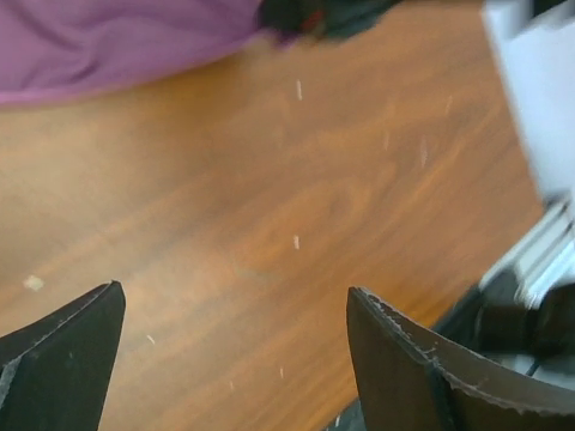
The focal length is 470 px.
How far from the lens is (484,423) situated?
6.2 cm

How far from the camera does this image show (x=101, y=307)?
124 mm

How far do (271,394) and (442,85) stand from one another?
0.413 metres

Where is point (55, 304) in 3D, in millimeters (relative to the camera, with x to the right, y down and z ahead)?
(-150, 58, 291)

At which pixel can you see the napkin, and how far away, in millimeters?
(48, 0), 306 millimeters

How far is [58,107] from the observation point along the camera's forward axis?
303mm

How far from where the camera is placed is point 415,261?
0.514 metres

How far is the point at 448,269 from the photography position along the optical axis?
1.804 ft

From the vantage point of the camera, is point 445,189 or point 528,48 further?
point 528,48

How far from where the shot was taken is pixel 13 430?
0.079m

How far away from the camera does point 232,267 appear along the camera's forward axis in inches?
14.75

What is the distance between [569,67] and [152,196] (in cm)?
59.9

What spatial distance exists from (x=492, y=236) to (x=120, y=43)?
0.501m

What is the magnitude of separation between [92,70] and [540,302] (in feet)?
1.555

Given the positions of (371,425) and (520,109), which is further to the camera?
(520,109)

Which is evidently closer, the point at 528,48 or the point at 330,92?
the point at 330,92

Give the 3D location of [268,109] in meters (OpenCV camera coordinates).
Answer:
(-0.017, -0.093, 0.411)

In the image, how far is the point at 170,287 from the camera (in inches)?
13.41
